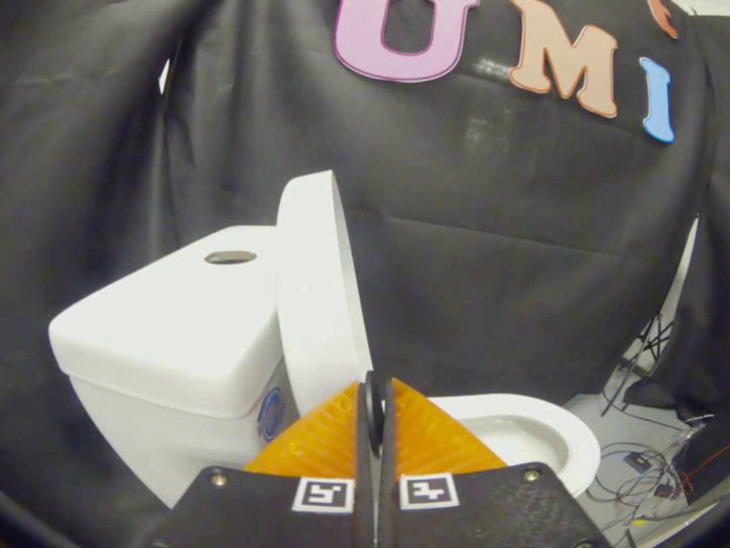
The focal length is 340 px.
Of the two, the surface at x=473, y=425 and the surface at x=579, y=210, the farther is the surface at x=579, y=210.
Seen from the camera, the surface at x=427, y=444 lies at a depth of 96 mm.
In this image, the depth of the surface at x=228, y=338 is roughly 150 mm.
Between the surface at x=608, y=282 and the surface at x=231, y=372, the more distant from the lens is the surface at x=608, y=282.
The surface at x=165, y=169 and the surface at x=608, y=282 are 1062 mm apart.
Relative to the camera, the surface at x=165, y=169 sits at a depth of 522 mm.
